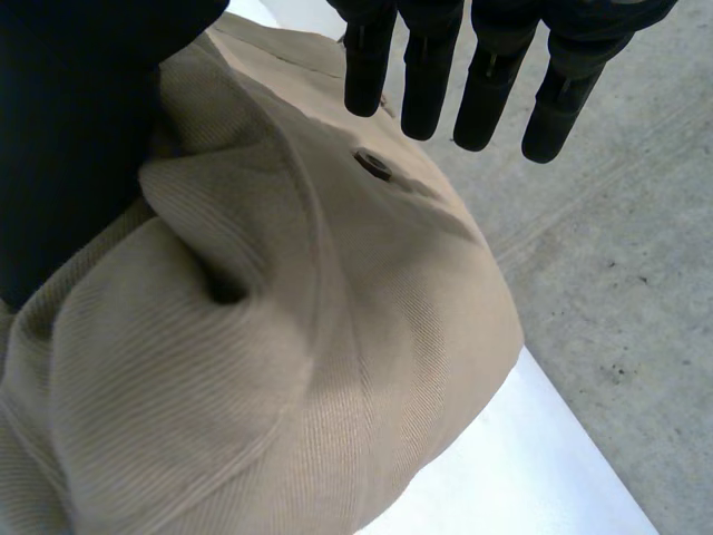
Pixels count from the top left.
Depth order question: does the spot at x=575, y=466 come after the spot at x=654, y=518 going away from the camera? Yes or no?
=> no
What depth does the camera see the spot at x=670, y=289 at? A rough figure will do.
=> 21 inches
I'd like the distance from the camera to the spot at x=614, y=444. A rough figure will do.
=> 21 inches
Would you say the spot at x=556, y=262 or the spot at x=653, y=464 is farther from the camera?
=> the spot at x=556, y=262
